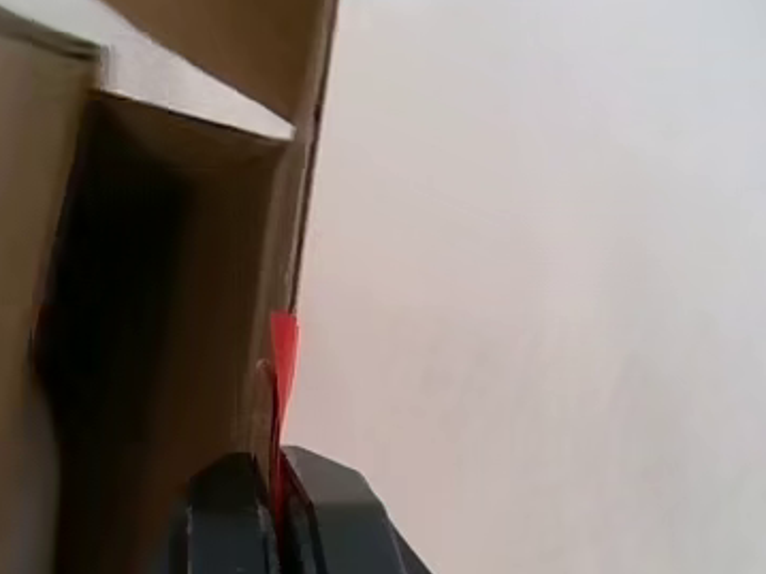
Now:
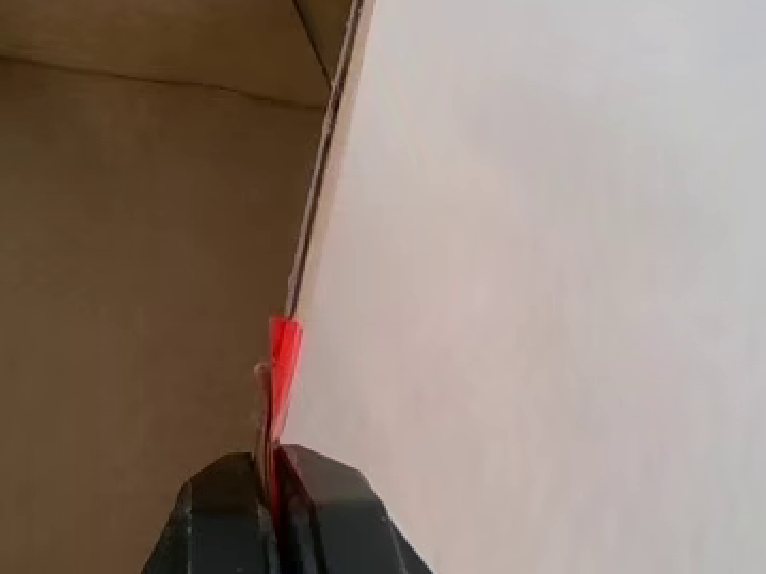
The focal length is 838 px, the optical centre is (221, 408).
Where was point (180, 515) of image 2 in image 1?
on the gripper
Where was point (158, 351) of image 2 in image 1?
hidden
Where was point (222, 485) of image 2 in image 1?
on the gripper
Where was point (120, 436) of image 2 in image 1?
out of view
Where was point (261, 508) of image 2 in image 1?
on the gripper
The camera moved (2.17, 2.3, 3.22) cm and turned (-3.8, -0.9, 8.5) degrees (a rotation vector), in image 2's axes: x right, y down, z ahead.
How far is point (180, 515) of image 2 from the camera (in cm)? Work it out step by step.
Same point in image 1: it moves with the camera, so can't triangulate
Depth by eye ≈ 7.7 cm
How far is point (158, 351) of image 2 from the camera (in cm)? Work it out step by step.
Same point in image 1: hidden, so can't triangulate
Depth by eye ≈ 16.1 cm
